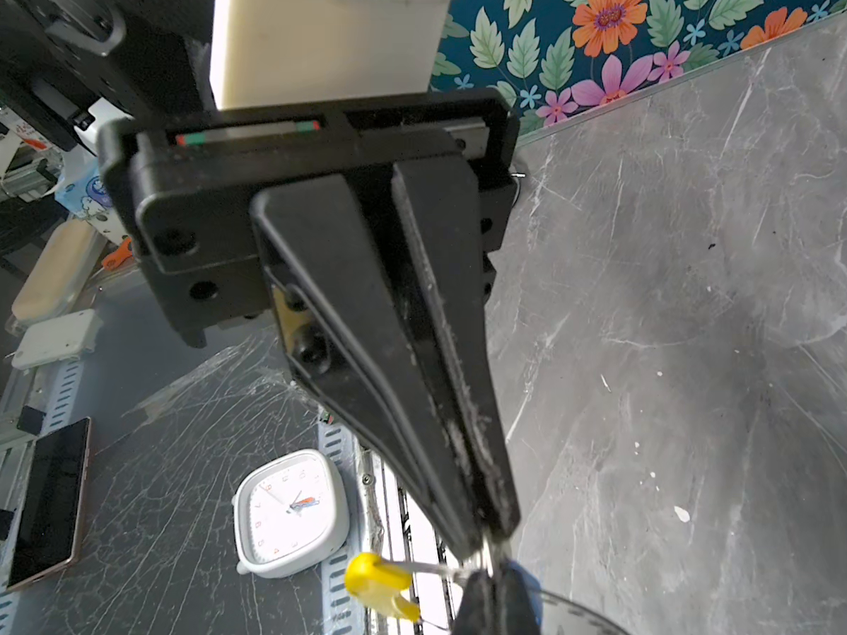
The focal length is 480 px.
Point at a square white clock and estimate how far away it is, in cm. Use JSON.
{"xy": [288, 500], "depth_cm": 43.5}
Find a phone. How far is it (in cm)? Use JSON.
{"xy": [47, 544], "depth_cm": 50.0}
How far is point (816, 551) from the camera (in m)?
0.36
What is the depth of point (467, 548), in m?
0.09
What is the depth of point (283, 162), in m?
0.10
